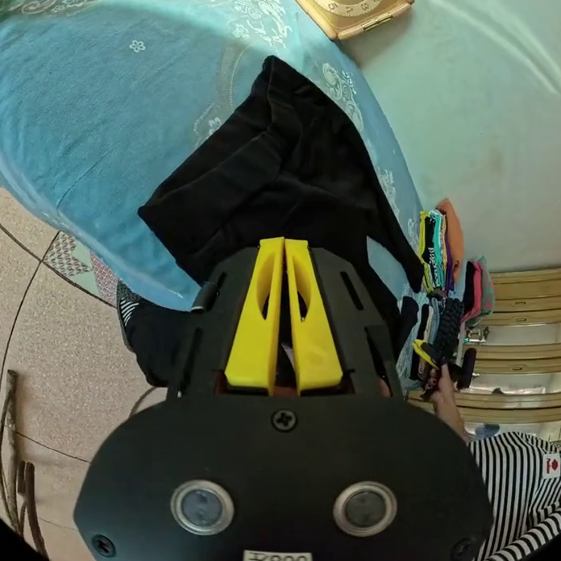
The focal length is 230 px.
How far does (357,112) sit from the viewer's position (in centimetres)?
63.4

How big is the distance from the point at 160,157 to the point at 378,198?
2.175 ft

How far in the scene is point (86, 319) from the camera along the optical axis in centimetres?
60.7

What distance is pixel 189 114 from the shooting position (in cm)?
24.8

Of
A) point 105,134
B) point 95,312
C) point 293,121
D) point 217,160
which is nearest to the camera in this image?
point 105,134

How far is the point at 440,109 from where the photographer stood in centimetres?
69.4

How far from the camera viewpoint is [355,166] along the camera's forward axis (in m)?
0.557

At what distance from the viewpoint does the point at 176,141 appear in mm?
242

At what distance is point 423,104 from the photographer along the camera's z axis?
0.715 metres

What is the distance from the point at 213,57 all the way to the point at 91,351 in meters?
0.915

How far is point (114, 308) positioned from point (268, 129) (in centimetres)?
75.2

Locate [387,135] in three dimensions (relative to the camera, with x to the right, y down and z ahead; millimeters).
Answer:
(497, -651, 838)

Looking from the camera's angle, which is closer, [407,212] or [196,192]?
[196,192]

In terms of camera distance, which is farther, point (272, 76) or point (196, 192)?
point (272, 76)

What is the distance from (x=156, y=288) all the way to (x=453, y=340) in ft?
3.993

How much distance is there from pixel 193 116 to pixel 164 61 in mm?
108

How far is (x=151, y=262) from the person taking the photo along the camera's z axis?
0.829 ft

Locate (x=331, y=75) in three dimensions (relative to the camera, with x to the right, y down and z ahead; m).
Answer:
(0.164, -0.643, 0.521)

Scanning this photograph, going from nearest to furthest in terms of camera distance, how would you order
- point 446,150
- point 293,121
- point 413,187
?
point 293,121
point 446,150
point 413,187

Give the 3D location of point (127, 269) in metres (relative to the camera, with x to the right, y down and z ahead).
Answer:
(-0.189, -0.008, 0.245)

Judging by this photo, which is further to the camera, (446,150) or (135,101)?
(446,150)

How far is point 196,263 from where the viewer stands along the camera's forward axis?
0.274 meters

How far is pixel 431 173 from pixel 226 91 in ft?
4.164
